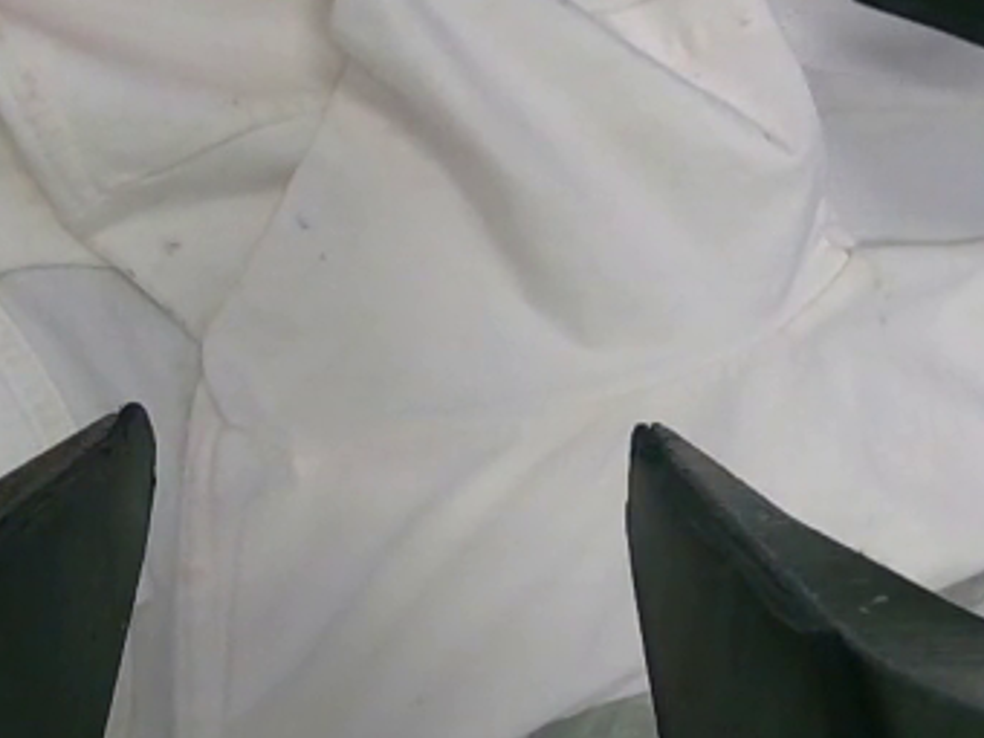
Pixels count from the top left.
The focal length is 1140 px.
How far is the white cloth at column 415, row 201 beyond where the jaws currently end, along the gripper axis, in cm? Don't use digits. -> fifteen centimetres
